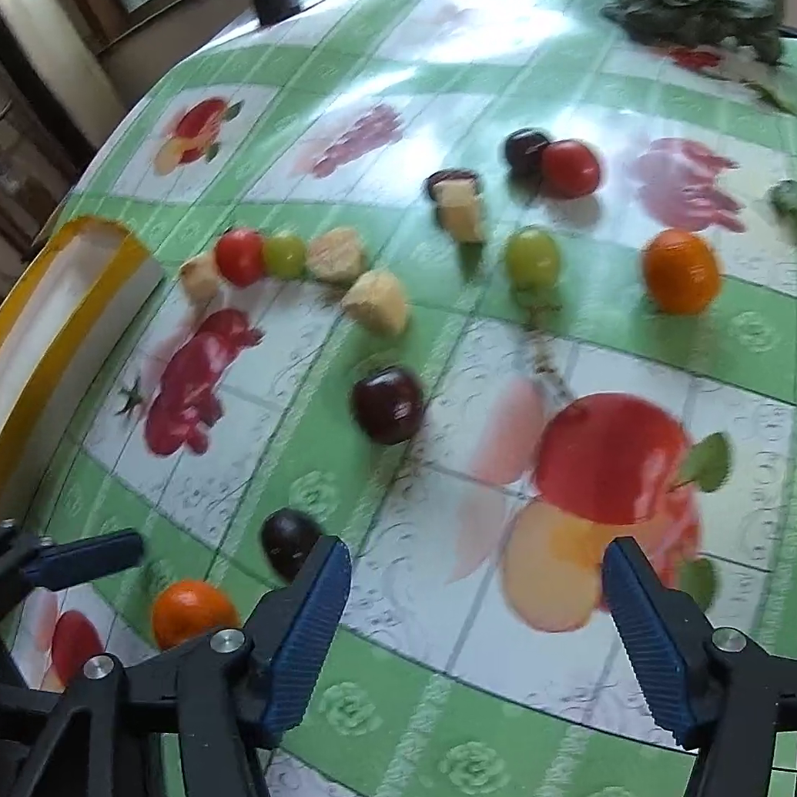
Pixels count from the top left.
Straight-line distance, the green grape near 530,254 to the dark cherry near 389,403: 3.3 inches.
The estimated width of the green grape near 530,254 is 0.9 inches.
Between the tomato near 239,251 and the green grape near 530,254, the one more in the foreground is the green grape.
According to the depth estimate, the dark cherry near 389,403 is 6.6 inches from the camera.
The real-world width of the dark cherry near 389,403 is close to 1.0 inches.
